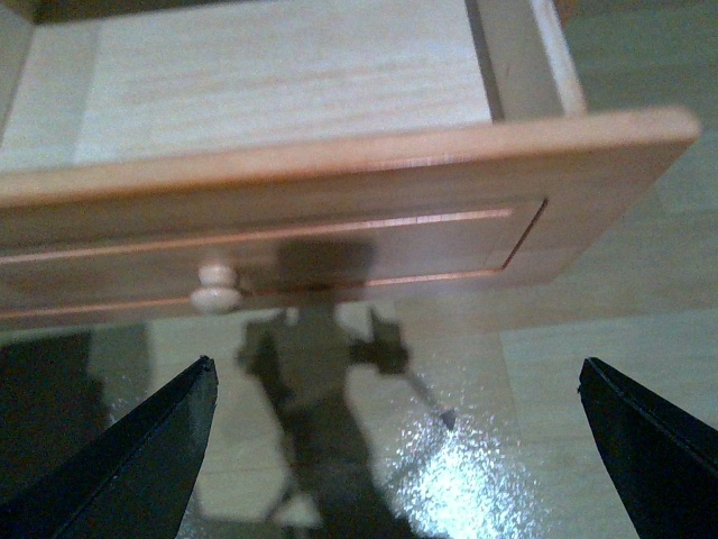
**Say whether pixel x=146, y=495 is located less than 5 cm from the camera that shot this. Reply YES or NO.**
NO.

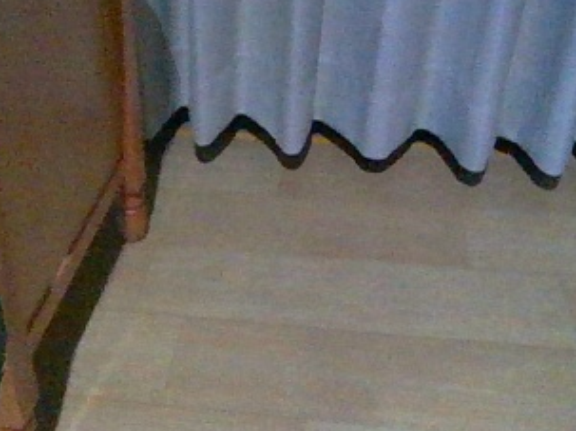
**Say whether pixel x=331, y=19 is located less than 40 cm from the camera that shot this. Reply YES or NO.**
NO.

